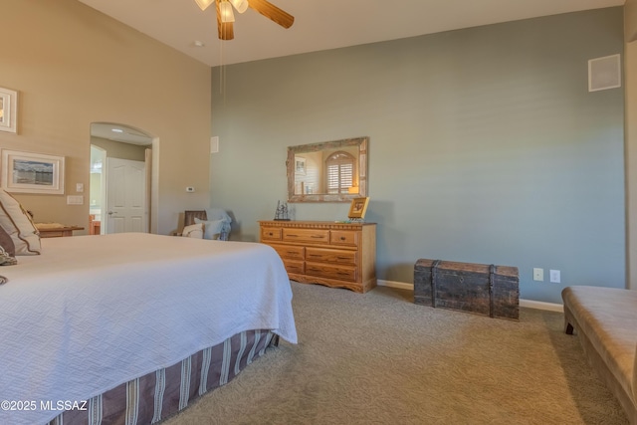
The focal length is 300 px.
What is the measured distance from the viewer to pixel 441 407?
1458mm

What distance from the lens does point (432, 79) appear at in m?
3.52

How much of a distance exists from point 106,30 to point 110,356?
423 cm

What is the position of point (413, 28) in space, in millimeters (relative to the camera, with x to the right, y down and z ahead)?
(1119, -2167, 3496)

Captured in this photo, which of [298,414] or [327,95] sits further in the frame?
[327,95]

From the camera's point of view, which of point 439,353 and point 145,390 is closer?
point 145,390

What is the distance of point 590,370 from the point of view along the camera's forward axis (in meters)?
1.77

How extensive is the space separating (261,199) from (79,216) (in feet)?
7.42

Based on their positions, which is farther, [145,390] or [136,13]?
[136,13]

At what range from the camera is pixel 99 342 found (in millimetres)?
1040

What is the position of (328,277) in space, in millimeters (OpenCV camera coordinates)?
(128, 791, 3631)

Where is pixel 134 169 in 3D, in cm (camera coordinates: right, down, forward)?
(-403, -94, 652)

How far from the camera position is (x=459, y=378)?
1.70 meters

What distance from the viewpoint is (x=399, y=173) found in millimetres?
3697

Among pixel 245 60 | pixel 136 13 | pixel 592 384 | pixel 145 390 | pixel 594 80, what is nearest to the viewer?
pixel 145 390

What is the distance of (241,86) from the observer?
4836 mm

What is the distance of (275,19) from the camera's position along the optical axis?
2.54m

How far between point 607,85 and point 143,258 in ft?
13.5

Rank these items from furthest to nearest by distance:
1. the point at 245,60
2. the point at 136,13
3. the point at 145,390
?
the point at 245,60, the point at 136,13, the point at 145,390

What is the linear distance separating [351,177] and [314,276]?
4.53ft

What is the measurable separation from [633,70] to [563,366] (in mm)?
2782

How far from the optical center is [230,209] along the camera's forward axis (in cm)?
493

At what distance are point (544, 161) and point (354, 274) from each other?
90.7 inches
